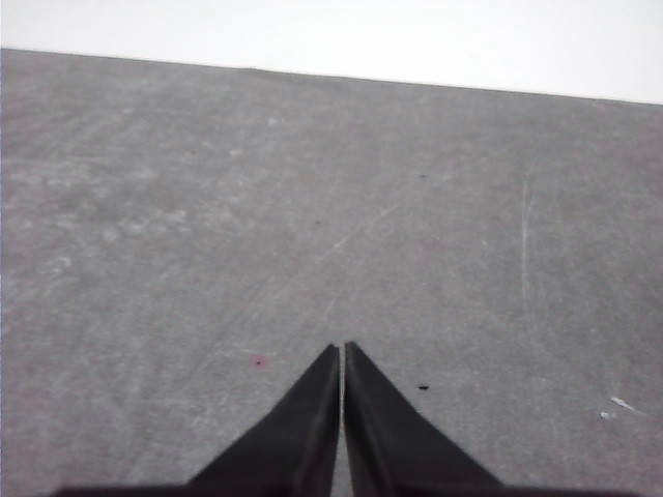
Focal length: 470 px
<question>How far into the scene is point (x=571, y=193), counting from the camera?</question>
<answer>~0.433 metres.</answer>
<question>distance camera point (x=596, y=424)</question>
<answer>~0.237 metres.</answer>
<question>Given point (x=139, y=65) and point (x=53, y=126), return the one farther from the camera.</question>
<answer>Point (x=139, y=65).</answer>
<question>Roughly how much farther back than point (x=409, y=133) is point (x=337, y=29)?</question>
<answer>~0.114 metres.</answer>
